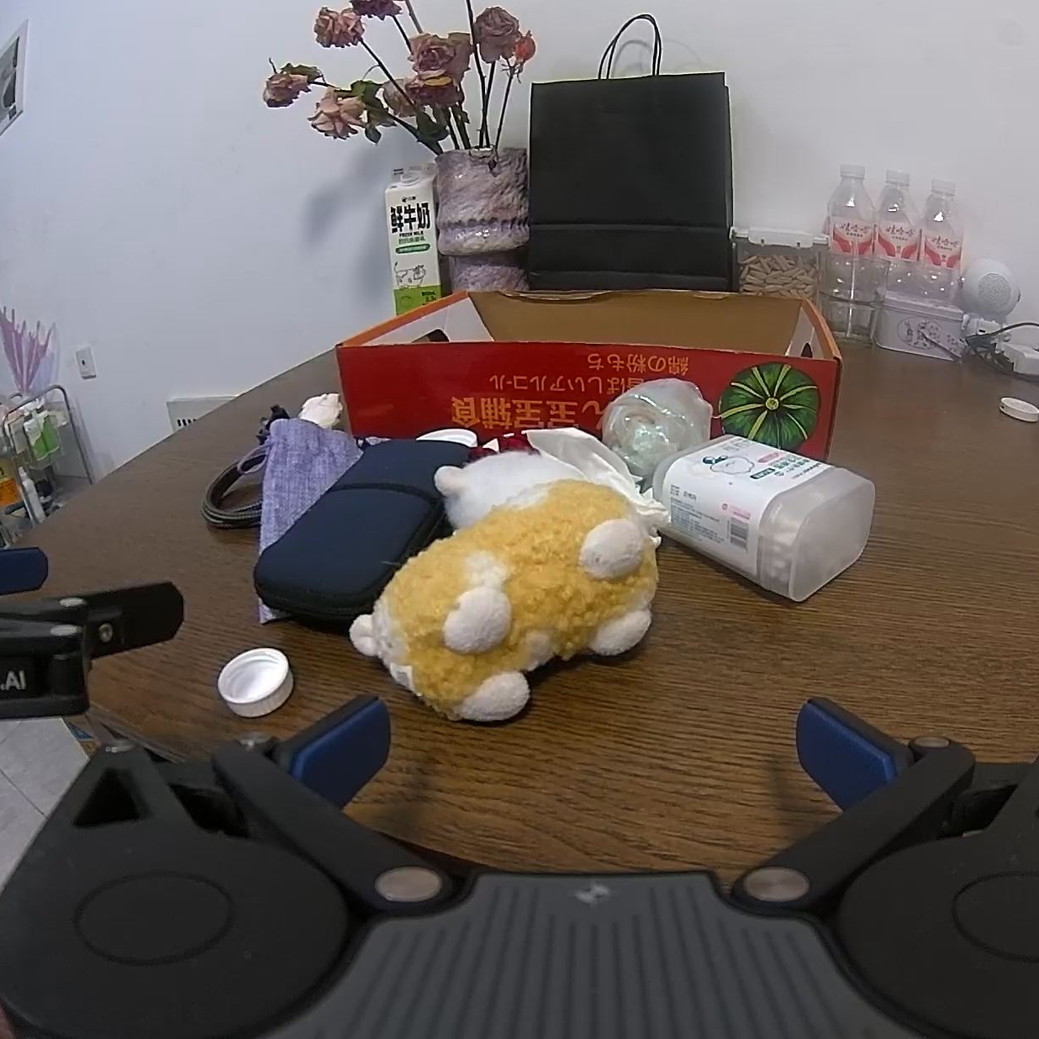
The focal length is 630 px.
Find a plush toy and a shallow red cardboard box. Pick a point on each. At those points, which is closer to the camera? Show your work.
Plush toy: pixel (545, 566), depth: about 20.2 cm
Shallow red cardboard box: pixel (484, 361), depth: about 37.3 cm
Comparison: 20.2 < 37.3
Closer to the camera: plush toy
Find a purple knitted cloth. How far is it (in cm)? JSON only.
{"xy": [307, 456], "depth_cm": 32.6}
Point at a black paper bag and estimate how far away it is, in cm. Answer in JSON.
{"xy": [629, 160], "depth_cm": 65.7}
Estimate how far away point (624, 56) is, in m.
0.661
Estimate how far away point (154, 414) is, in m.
1.251
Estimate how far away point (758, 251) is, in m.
0.674
